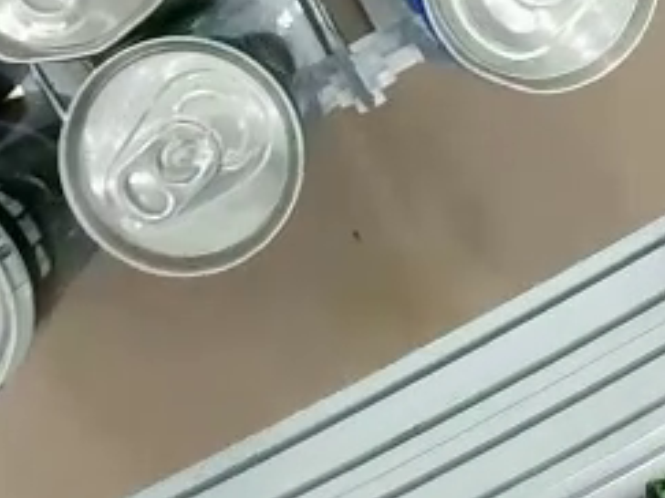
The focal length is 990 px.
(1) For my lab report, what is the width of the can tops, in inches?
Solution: 2.0
